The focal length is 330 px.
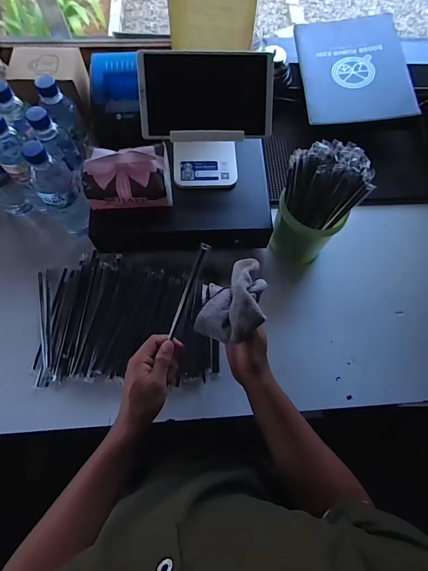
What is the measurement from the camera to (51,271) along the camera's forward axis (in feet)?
2.149

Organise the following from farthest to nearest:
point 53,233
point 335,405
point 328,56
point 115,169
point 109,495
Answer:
point 328,56 → point 53,233 → point 335,405 → point 115,169 → point 109,495

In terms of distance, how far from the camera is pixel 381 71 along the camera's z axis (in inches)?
29.70

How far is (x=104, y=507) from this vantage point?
0.403 metres

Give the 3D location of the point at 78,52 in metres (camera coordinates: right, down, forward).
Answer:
(-0.247, -0.423, 0.607)

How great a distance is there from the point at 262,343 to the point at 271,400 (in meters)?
0.080

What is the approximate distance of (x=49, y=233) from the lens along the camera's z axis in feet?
2.296

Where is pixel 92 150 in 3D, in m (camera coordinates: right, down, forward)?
(-0.205, -0.228, 0.564)

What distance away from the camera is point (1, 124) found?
0.511m

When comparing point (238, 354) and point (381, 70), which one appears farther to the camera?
point (381, 70)

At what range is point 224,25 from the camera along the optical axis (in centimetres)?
58.6

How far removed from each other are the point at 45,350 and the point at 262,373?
387mm

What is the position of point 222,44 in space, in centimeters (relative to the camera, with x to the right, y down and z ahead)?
(1.5, -43.9, 60.8)

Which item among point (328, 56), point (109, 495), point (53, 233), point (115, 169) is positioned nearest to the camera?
point (109, 495)

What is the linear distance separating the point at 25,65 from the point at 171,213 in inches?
13.81

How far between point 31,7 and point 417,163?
238.7 cm

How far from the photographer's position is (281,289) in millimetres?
687

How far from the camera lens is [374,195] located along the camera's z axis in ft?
3.062

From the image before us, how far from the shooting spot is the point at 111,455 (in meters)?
0.425

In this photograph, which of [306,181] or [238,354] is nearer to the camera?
[238,354]

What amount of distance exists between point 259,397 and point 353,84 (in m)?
0.717

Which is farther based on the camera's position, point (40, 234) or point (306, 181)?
point (40, 234)

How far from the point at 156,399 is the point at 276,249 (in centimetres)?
37.6
